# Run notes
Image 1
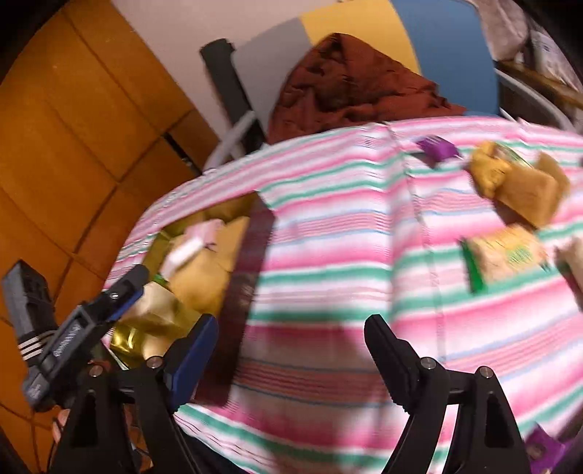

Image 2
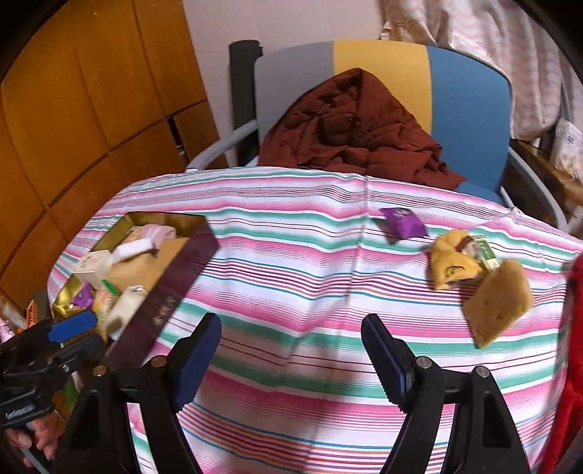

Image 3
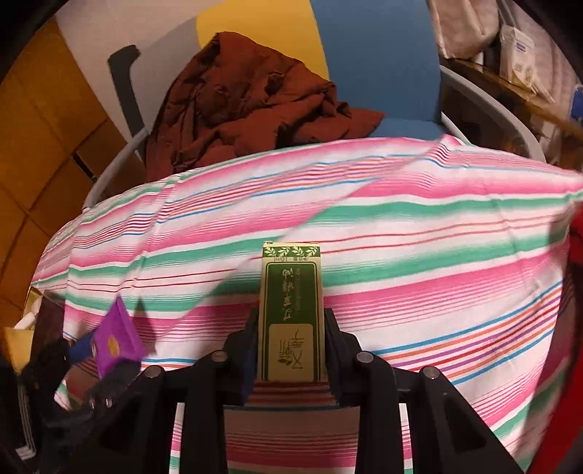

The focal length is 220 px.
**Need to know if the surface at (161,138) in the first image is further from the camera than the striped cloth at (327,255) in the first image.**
Yep

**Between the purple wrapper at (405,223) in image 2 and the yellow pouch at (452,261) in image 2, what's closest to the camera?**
yellow pouch

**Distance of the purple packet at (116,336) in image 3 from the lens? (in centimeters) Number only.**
11.5

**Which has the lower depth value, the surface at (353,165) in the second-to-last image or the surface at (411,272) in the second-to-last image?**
surface at (411,272) in the second-to-last image

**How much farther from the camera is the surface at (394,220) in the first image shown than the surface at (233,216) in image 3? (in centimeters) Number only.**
4.6

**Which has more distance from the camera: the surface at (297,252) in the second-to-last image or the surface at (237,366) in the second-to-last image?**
surface at (297,252) in the second-to-last image

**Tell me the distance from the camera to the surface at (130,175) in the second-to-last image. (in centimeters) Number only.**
81.7

